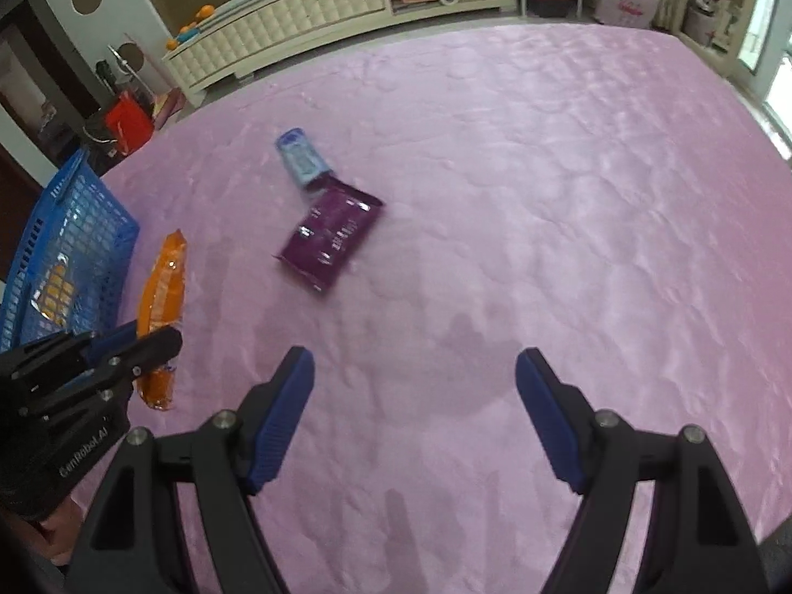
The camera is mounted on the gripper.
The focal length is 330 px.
Dragging a cursor across the photo from the left edge to the right edge, which would it pass first, the purple pouch or the orange sachet located at (165,285)? Answer: the orange sachet
Which side of the purple pouch is the midpoint between the orange sachet located at (165,285) and the purple pouch, right or left? Answer: left
